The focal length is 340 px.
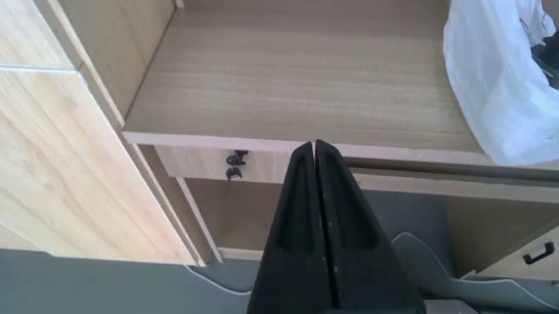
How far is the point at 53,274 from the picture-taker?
1.094 metres

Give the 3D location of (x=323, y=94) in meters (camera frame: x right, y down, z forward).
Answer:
(0.071, -0.101, 0.563)

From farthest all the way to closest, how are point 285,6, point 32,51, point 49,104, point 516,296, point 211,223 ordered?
1. point 516,296
2. point 211,223
3. point 285,6
4. point 49,104
5. point 32,51

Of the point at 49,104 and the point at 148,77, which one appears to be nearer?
the point at 49,104

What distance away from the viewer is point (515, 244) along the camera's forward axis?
2.731 feet

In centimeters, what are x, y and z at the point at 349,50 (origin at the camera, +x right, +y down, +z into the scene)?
(12.8, -19.5, 63.5)

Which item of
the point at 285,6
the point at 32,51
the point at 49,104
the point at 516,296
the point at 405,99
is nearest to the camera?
the point at 32,51

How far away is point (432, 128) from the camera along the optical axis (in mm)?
527

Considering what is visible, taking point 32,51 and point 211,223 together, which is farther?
point 211,223

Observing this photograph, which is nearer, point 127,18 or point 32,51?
point 32,51

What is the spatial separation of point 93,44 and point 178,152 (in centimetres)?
20.2

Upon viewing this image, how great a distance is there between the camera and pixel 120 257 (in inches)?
39.08

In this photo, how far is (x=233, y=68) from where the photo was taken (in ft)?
1.963

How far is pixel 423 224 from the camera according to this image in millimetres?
1184

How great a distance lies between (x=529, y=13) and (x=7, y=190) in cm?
105.6

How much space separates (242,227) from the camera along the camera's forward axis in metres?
1.052

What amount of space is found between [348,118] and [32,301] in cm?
112.8

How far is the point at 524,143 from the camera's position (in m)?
0.441

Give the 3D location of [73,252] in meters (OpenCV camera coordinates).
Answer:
(-0.604, 0.279, 0.992)

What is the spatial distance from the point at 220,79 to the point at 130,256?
66.2 cm

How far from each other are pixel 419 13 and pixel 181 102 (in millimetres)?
516

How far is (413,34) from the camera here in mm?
670

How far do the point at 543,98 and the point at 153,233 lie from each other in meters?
0.793
